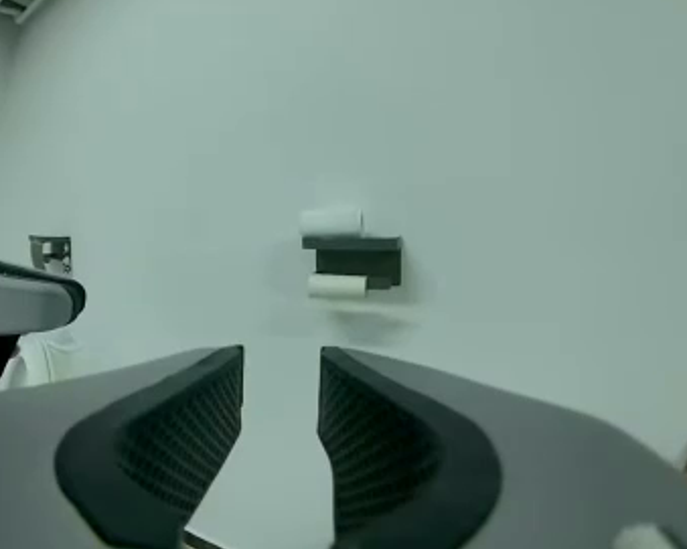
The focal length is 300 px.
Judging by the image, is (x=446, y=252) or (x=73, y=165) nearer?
(x=446, y=252)

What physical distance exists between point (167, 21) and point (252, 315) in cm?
90.8

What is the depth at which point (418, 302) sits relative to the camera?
54.8cm

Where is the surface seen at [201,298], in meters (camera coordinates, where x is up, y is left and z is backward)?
(-0.068, 0.327, -0.676)

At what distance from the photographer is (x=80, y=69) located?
2.459ft

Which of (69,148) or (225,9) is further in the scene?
(69,148)

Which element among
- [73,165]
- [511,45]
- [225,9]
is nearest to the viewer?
[511,45]

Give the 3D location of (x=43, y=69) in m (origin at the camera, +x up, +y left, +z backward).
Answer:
(0.951, 1.486, -0.833)

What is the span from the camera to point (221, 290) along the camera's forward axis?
2.158 ft

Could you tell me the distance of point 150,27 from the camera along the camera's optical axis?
63.3 centimetres

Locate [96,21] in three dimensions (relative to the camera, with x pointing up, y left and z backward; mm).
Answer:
(1006, 1000, -707)

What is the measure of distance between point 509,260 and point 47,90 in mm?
1845

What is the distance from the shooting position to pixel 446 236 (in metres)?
0.52

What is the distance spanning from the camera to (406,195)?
0.53m

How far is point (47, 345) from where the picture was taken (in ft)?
1.96

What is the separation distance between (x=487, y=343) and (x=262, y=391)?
0.45 m

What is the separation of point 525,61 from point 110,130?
1121 millimetres

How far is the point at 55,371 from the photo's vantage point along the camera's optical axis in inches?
23.37

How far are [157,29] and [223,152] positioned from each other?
1.822 ft

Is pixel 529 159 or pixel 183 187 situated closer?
pixel 529 159

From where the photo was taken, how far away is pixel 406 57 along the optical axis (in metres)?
0.49

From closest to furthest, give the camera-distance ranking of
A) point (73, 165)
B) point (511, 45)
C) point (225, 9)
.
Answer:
point (511, 45) < point (225, 9) < point (73, 165)

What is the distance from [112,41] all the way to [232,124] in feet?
2.47
